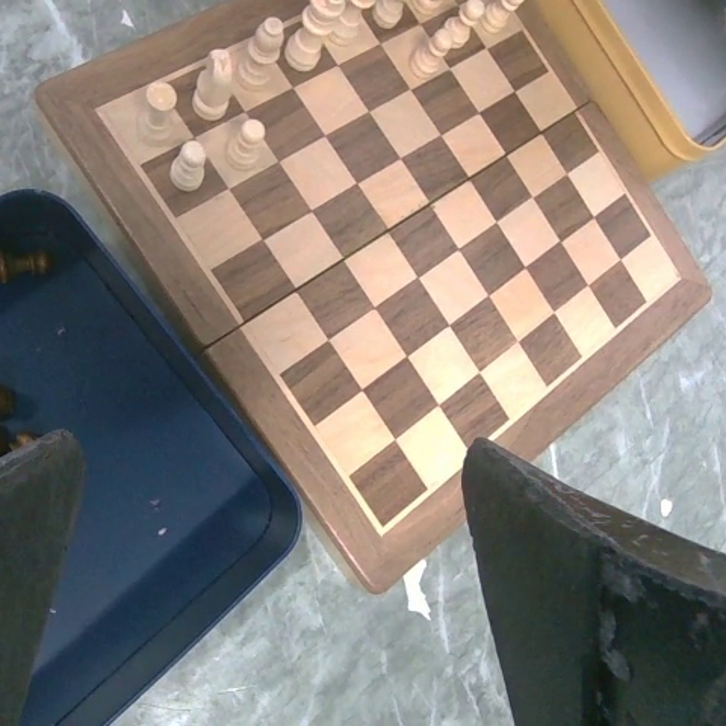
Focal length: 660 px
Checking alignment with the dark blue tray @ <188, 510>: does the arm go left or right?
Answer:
left
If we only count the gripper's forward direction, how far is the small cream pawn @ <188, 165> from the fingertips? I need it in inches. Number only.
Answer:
7.0
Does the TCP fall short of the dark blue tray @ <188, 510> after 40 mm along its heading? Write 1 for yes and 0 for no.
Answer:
1
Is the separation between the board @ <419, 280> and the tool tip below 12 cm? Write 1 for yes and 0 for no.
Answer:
0
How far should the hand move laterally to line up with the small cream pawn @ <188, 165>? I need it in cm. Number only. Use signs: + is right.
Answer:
-4.5
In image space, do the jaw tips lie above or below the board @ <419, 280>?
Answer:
below
